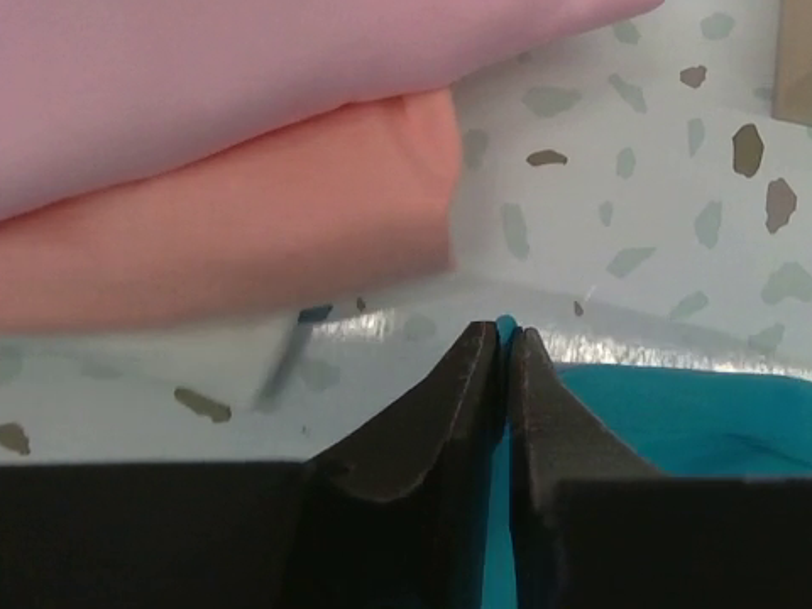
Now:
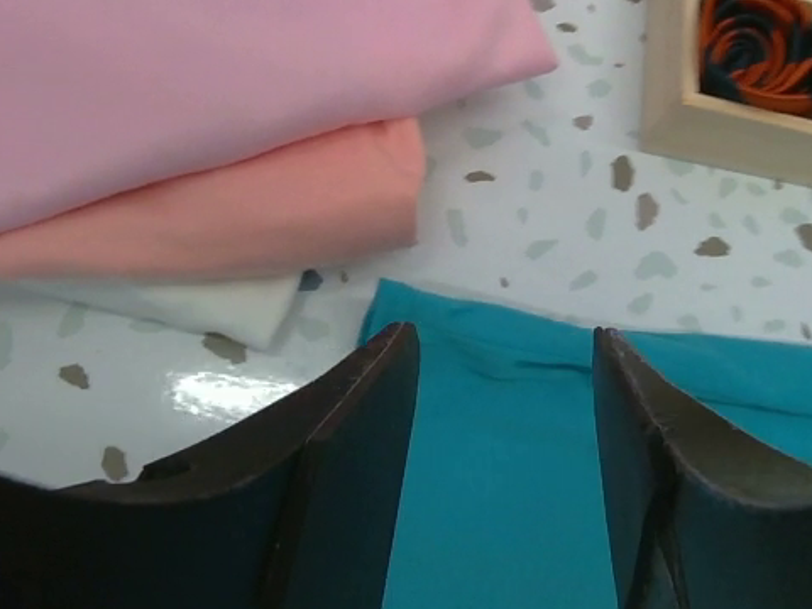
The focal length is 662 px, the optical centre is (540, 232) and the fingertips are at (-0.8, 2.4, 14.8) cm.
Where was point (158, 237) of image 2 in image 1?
[76, 276]
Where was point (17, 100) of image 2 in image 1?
out of view
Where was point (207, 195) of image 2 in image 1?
[143, 214]
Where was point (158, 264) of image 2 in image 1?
[80, 314]
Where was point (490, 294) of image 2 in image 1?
[558, 325]
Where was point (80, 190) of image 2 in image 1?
out of view
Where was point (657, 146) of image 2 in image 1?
[798, 111]
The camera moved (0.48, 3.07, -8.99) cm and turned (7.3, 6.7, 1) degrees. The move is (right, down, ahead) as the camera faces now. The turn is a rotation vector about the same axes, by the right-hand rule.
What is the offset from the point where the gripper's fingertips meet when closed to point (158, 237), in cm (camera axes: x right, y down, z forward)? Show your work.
Same point in image 1: (76, 276)
Lens distortion: small
Corrected for the turn = (76, 276) rotated by (-7.3, -6.7, -1) degrees = (-59, 381)
Parallax in x = -59 - 158 = -217 px
Pixels from centre = -59 - 540 = -599 px
Depth = (focal length * move right - pixels from centre * move ahead) / parallax = (662 * 0.48 - (-599) * (-8.99)) / (-217) = (317.76 - 5385.01) / (-217) = -5067.25 / (-217) = 23.4 cm
Right of the camera ~ -13.7 cm
Down from the camera ~ 0.2 cm
From the fingertips = (right, down, depth) - fingertips = (-13.7, 0.2, 23.4) - (-0.8, 2.4, 14.8) = (-12.9, -2.2, 8.6) cm
Between the fingers? no
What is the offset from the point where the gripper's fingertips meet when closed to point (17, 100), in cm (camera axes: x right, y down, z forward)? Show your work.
Same point in image 1: out of view, so can't triangulate
Estimated depth ~ 21.3 cm
Right of the camera ~ -17.1 cm
Down from the camera ~ -4.3 cm
From the fingertips = (right, down, depth) - fingertips = (-17.1, -4.3, 21.3) - (-0.8, 2.4, 14.8) = (-16.3, -6.7, 6.5) cm
Between the fingers? no
